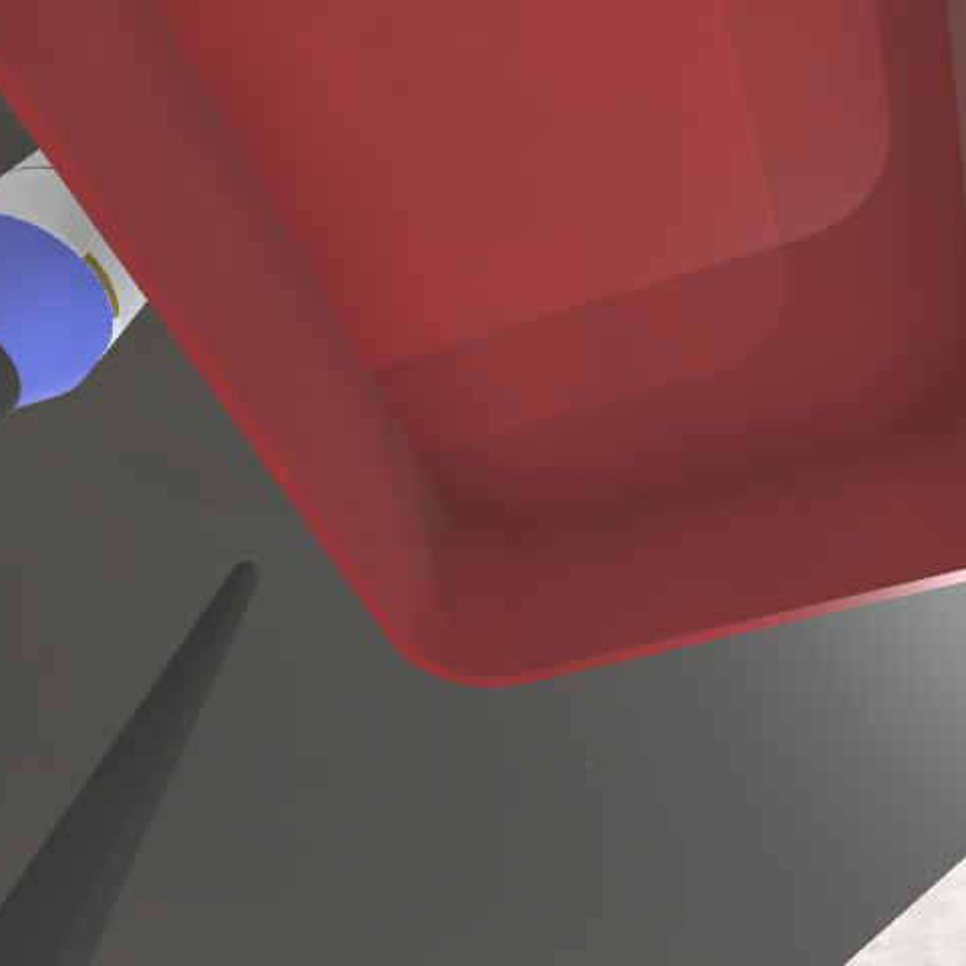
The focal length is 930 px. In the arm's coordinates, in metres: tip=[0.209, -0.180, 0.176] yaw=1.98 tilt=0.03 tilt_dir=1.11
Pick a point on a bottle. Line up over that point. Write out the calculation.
Bottle: at (39, 292)
Spot straight below the gripper: (615, 134)
Offset right in the image ≈ -0.131 m
Offset up in the image ≈ -0.004 m
Image right, in the arm's axes = (cos(yaw), sin(yaw)) = (cos(1.98), sin(1.98)) = (-0.398, 0.917)
Image up, in the arm's axes = (-sin(yaw), cos(yaw)) = (-0.917, -0.398)
Move = offset right × image right + offset up × image up = -0.131 × (-0.398, 0.917) + (-0.004) × (-0.917, -0.398) = (0.056, -0.119) m
Goal = tip + move = (0.209, -0.180) + (0.056, -0.119) = (0.265, -0.299) m
Distance to move = √(0.056² + (-0.119)²) = 0.132 m
Lined up to begin with (within 0.02 m)? 0.132 ≥ 0.02, so no
